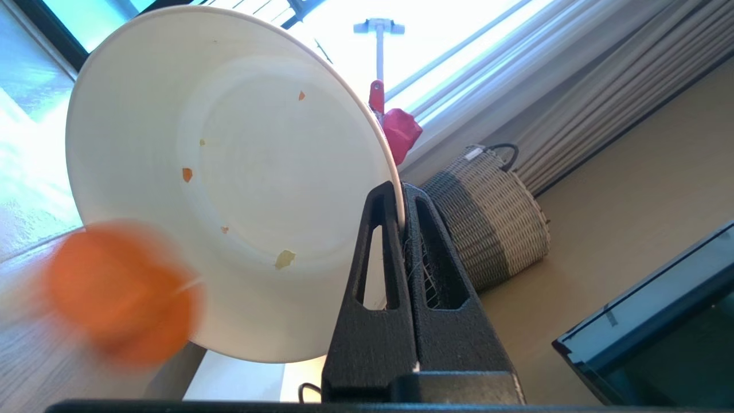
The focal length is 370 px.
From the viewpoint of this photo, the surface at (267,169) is 6.3 inches away.
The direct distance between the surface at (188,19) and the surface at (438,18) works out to 57.0 inches.
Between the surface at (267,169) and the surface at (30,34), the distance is 61.3 inches.
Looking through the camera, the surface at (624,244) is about 37.5 inches away.
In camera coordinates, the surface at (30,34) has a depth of 46.5 inches.
